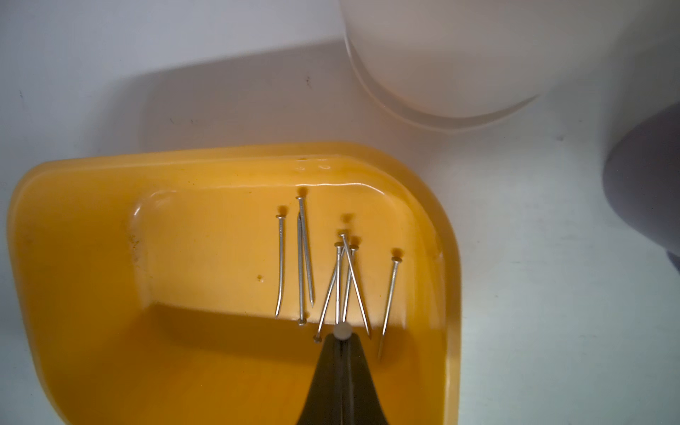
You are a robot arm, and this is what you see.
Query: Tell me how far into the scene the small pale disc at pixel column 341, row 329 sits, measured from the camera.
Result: 3.6 inches
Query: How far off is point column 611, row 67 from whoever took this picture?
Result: 4.8 inches
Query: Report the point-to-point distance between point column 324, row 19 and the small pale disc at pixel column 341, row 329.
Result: 6.3 inches
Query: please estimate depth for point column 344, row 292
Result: 6.5 inches
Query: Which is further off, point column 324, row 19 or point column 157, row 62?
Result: Point column 157, row 62
